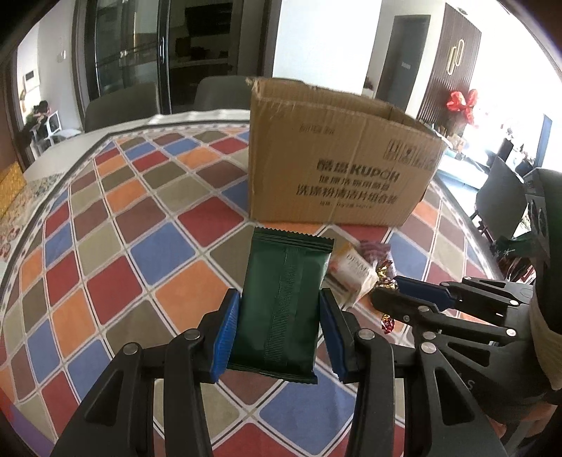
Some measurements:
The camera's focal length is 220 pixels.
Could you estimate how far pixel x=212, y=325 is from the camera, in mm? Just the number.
86

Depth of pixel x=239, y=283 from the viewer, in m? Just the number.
0.21

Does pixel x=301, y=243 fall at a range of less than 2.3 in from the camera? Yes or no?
No.

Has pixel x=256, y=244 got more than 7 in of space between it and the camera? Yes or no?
No.

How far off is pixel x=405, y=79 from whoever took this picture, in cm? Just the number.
197

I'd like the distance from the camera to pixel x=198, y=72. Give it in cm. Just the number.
228

